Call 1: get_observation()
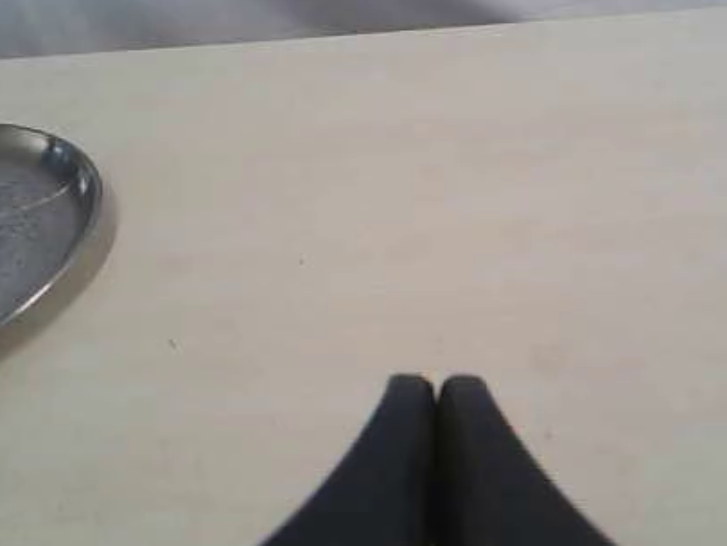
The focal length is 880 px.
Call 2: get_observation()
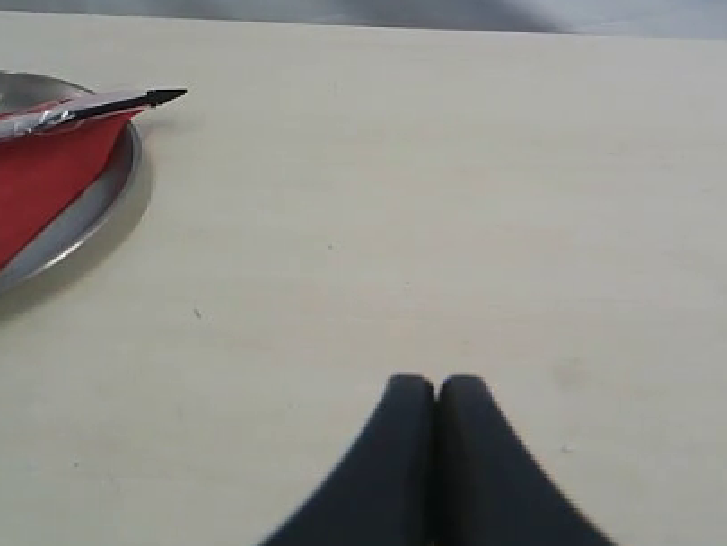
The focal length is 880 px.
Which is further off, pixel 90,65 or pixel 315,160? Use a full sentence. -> Of pixel 90,65 and pixel 315,160, the more remote from the camera is pixel 90,65.
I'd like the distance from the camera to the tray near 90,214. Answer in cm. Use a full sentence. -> The tray near 90,214 appears at a camera distance of 48.1 cm.
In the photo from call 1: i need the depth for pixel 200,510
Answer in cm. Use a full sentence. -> The distance between the camera and pixel 200,510 comes out to 34.1 cm.
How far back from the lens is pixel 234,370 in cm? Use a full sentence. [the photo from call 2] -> In camera coordinates, pixel 234,370 has a depth of 38.9 cm.
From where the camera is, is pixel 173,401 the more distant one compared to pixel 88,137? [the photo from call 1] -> No.
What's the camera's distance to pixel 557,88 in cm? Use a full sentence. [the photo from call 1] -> Along the camera's viewing axis, pixel 557,88 is 59.5 cm out.
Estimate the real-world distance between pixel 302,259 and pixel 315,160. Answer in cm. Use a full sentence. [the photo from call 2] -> As the crow flies, pixel 302,259 to pixel 315,160 is 10.1 cm.
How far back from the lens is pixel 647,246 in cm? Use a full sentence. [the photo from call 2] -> The photo places pixel 647,246 at a depth of 45.8 cm.
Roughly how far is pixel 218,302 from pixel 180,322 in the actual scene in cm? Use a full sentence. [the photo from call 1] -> Measured in 3D, the distance from pixel 218,302 to pixel 180,322 is 2.1 cm.
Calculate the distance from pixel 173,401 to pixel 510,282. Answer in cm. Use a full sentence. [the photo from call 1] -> The distance from pixel 173,401 to pixel 510,282 is 16.6 cm.
